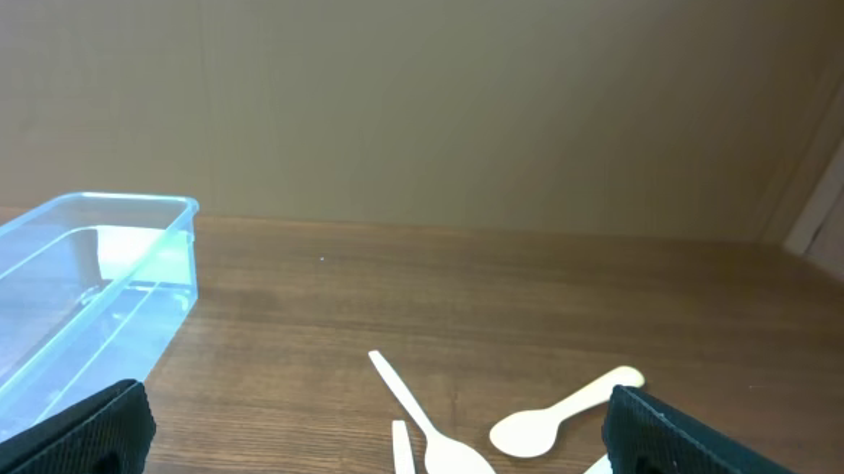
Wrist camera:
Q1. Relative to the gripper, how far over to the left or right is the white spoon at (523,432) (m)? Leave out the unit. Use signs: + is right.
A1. +0.101

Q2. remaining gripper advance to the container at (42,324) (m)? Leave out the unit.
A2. 0.266

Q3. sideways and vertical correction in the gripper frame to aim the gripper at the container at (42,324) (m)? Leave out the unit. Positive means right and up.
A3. [-0.297, -0.172]

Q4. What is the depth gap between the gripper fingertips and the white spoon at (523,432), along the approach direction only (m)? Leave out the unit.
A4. 0.167

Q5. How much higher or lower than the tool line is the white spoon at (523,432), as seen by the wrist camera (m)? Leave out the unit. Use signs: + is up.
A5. -0.190

